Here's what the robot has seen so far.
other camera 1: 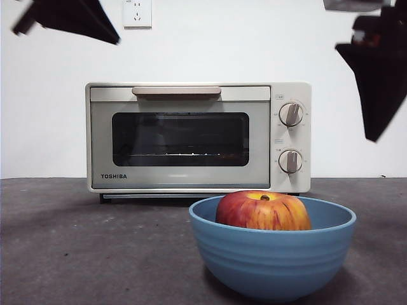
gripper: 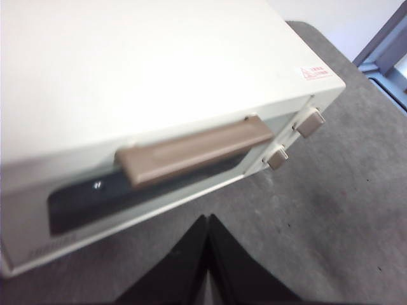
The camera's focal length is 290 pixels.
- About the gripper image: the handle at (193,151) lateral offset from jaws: left by 0.012 meters
